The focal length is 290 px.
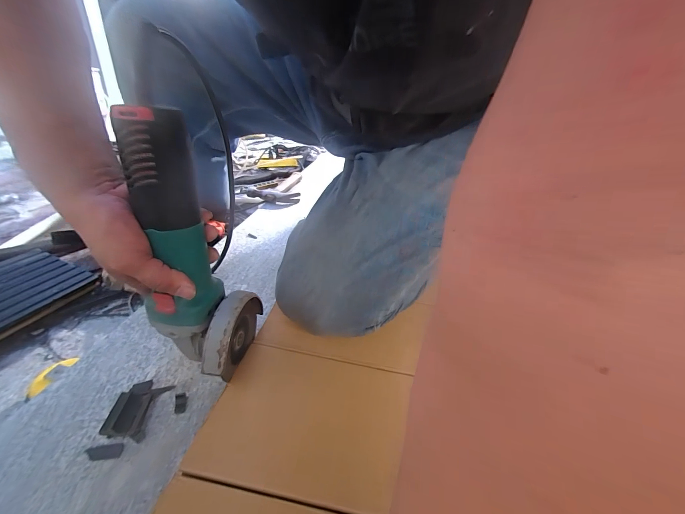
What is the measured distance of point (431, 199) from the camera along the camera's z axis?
0.322 meters

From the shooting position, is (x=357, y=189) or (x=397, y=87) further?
(x=357, y=189)

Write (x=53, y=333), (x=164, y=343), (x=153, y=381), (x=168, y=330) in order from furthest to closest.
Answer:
(x=53, y=333) > (x=164, y=343) > (x=153, y=381) > (x=168, y=330)

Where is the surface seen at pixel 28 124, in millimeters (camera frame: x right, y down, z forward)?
(-263, -111, 244)

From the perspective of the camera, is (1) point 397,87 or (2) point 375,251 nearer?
(1) point 397,87

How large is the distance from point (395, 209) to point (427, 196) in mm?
39

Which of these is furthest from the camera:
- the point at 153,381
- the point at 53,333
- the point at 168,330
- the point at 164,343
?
the point at 53,333

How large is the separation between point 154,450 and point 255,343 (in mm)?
143

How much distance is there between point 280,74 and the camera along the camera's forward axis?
17.29 inches

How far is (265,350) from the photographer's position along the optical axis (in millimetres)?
377

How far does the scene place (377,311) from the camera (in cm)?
34.3

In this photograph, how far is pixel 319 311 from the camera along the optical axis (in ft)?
1.088

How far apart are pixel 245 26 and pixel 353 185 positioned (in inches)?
11.46

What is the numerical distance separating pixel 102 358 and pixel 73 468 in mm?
130

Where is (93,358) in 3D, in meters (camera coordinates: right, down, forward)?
(-0.308, 0.126, 0.361)

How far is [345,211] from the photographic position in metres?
0.338

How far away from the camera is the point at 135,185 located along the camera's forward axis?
9.89 inches

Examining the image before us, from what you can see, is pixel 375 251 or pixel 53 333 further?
pixel 53 333

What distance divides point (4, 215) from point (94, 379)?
73.2 cm

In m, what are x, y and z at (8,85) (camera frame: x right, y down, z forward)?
(-0.274, -0.141, 0.239)

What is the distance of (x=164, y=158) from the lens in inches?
9.58

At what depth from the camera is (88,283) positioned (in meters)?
0.540

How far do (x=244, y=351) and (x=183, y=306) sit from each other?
0.102 m
